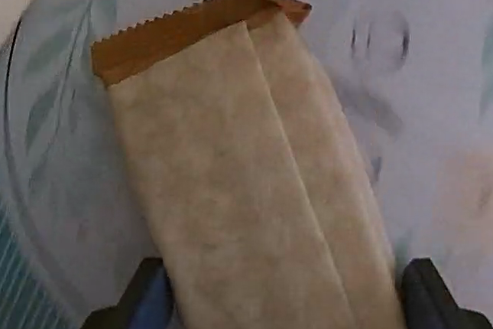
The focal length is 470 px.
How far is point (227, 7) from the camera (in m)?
0.13
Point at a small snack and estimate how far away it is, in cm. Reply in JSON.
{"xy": [244, 161], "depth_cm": 12.2}
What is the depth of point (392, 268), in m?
0.12
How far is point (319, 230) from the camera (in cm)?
11.8
